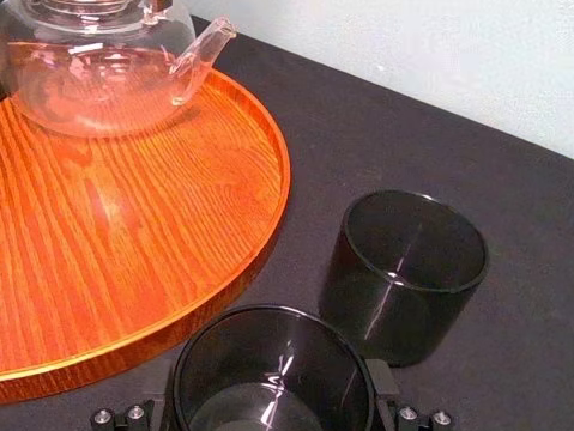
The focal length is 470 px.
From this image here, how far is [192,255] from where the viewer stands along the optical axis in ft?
0.86

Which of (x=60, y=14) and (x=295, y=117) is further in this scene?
(x=295, y=117)

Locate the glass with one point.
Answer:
(272, 419)

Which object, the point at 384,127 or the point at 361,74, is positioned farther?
the point at 361,74

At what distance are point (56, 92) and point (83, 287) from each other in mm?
143

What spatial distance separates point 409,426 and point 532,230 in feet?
0.73

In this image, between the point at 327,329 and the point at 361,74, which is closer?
the point at 327,329

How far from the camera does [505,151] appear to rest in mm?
395

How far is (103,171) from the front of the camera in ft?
1.01

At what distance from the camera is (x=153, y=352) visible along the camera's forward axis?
0.21 meters

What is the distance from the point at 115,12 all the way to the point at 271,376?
0.797ft

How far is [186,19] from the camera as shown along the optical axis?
1.096 feet

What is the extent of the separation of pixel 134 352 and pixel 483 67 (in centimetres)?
36.1

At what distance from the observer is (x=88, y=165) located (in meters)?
0.31

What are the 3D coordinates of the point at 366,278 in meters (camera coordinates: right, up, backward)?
(0.033, -0.027, -0.204)

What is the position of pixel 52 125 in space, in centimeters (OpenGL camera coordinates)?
(-16.2, 6.2, -31.5)

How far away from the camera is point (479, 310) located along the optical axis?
264 mm

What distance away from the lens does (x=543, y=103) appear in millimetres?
400
